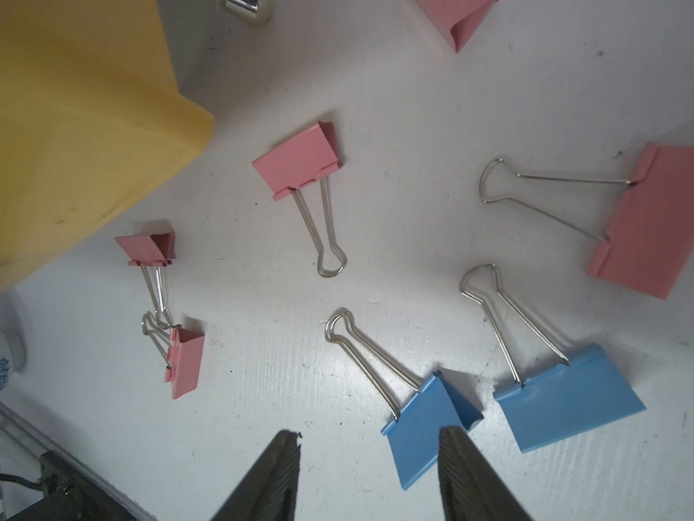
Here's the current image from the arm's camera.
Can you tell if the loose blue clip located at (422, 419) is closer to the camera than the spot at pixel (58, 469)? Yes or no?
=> Yes
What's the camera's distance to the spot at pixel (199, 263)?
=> 0.225 metres
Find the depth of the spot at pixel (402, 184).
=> 0.155 metres
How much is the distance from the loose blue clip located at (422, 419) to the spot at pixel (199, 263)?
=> 0.187 metres
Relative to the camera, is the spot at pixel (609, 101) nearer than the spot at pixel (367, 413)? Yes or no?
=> Yes
